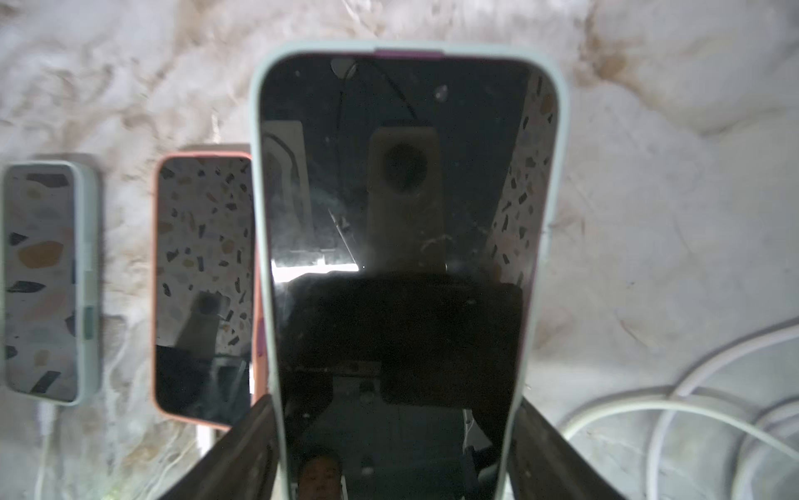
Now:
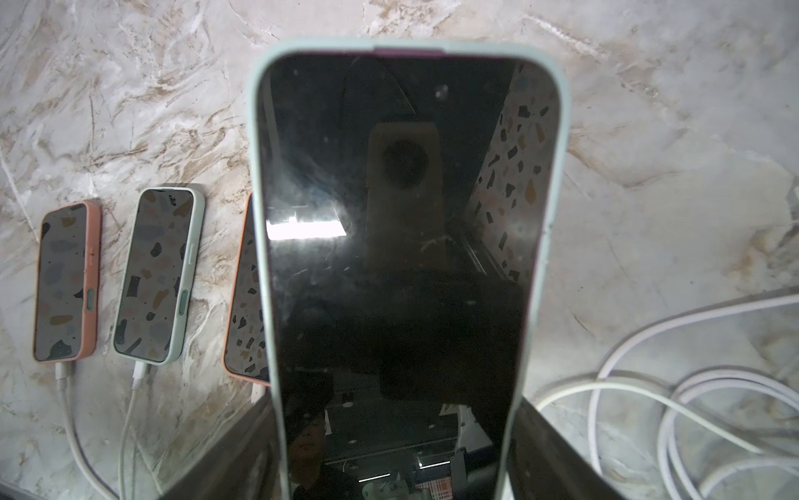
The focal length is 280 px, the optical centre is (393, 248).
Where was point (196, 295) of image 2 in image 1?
[108, 310]
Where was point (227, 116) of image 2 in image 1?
[112, 47]
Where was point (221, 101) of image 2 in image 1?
[99, 23]
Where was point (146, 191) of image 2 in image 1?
[11, 168]
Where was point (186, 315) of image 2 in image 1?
[98, 338]
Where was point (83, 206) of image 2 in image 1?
out of view
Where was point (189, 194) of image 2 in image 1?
[69, 169]
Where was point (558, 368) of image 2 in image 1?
[597, 390]
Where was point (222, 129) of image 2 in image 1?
[108, 68]
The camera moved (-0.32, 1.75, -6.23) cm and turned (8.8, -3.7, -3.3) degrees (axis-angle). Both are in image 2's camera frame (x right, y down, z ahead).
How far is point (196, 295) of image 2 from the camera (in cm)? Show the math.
In image 1: (108, 310)
Lens distortion: small
Corrected for the turn = (108, 310) rotated by (-8.8, 3.7, 3.3) degrees = (128, 336)
Shift in x = 128 − 196 = -68 px
Pixels from centre = 128 − 393 = -265 px
Depth = (focal length × move right − pixels from centre × move ahead) ÷ shift = (280 × (-0.32) − (-265) × (-6.23)) ÷ (-68) = (-89.6 − 1650.95) ÷ (-68) = -1740.55 ÷ (-68) = 25.6 cm
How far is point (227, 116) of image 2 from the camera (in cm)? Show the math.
In image 1: (112, 47)
Lens distortion: small, but non-square pixels can throw off triangulation
Estimated depth ≈ 27.5 cm
